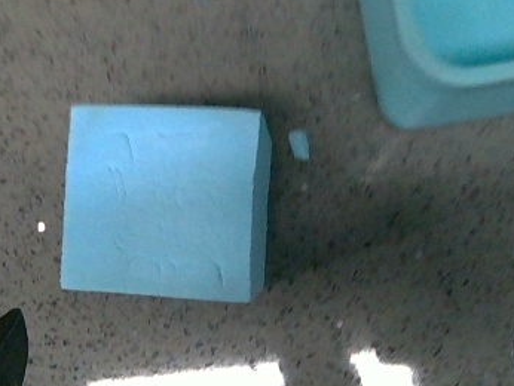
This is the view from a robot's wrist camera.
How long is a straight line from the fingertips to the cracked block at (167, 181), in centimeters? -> 8.8
